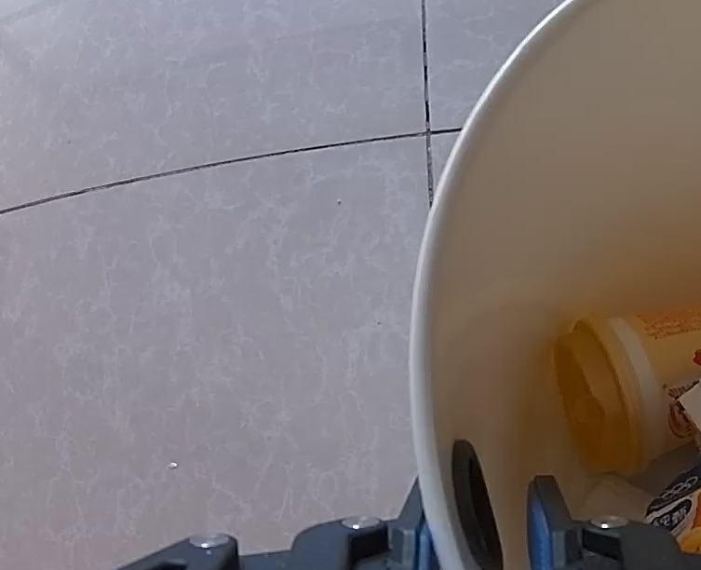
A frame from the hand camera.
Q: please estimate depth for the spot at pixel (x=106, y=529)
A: 0.425 m
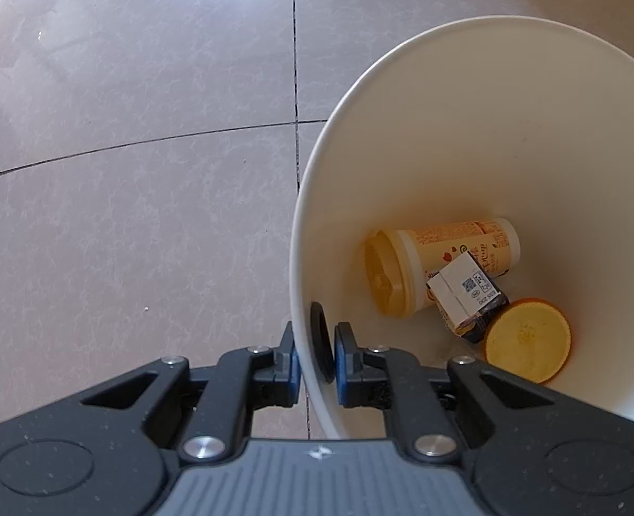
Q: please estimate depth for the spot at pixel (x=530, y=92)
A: 0.179 m
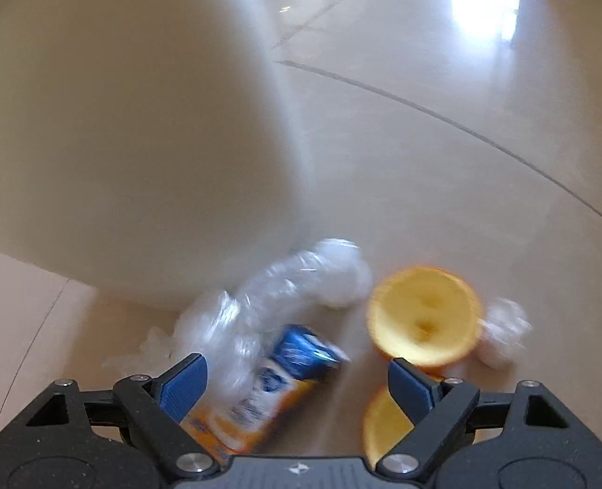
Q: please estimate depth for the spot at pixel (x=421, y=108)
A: 0.350 m
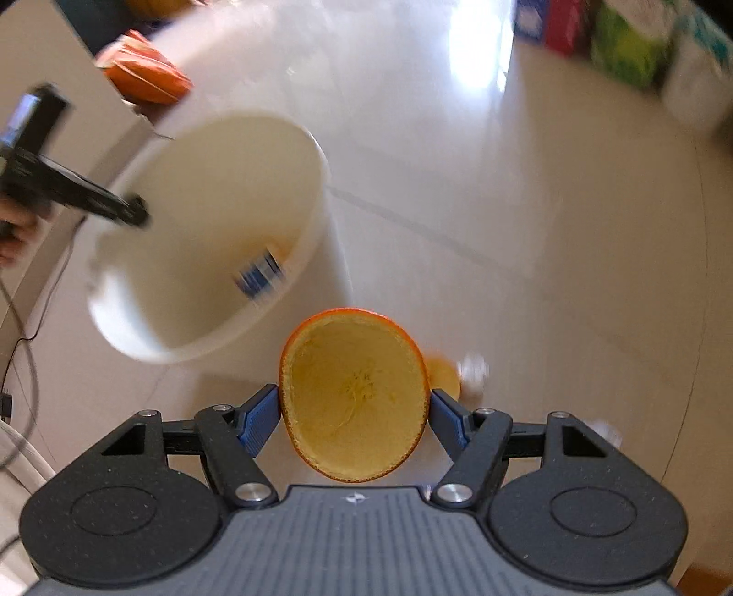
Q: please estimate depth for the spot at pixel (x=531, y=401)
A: 0.407 m
